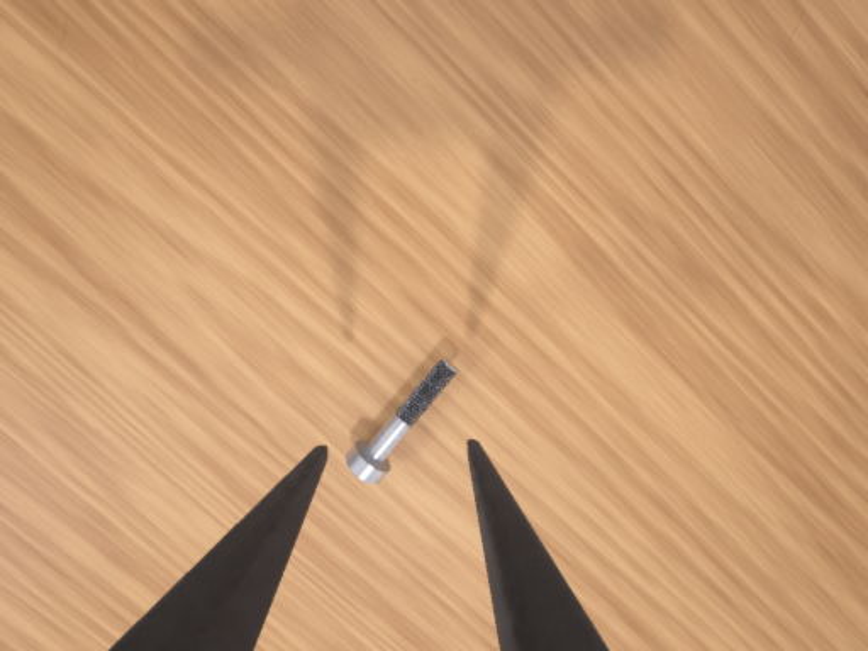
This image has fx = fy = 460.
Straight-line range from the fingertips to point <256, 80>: 122 millimetres.
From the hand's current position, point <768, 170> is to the right.
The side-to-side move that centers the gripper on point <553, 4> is 47 millimetres to the right.
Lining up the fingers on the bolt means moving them 9 millimetres to the left and 14 millimetres down.
